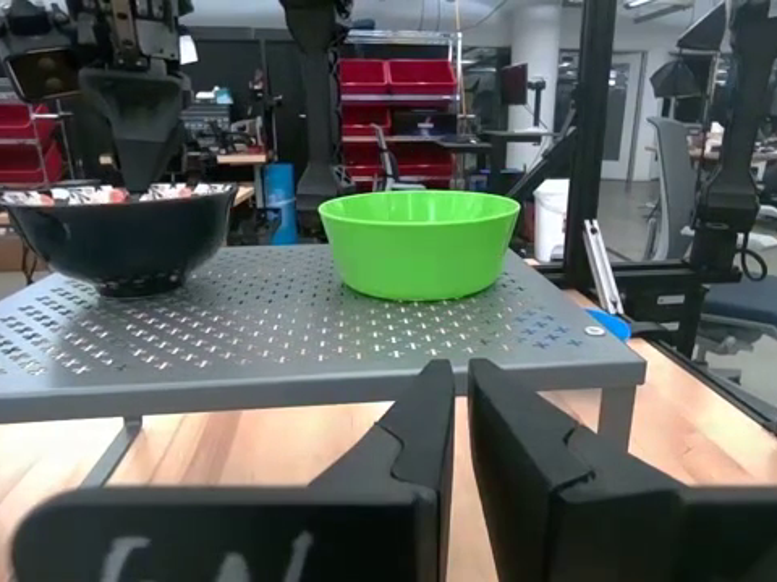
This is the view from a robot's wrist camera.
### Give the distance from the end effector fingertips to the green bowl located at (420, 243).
0.163 m away.

